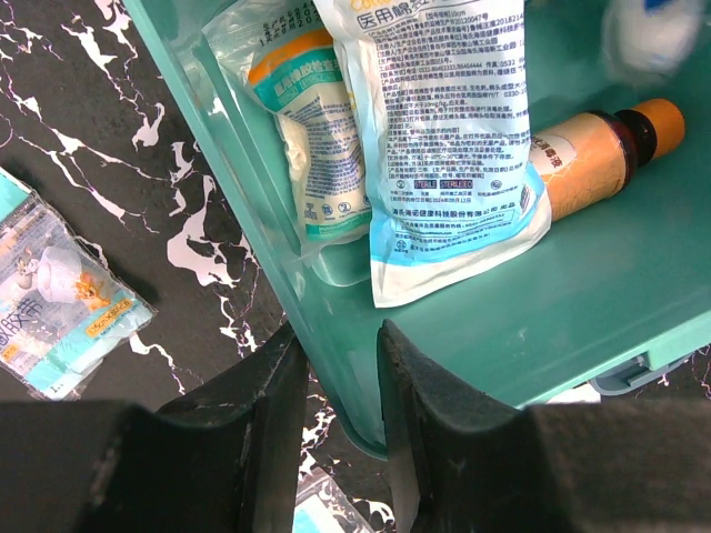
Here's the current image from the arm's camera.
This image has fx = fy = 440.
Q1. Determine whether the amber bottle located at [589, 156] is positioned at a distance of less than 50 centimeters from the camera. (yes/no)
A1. yes

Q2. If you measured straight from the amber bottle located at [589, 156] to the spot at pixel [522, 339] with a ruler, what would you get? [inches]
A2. approximately 3.8 inches

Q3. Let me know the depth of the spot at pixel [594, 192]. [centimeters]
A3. approximately 20.2 centimeters

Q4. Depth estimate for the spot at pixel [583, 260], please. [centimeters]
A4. approximately 18.6 centimeters

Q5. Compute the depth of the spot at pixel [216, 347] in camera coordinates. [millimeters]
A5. approximately 240 millimeters

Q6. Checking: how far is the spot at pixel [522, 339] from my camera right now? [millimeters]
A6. approximately 160 millimeters

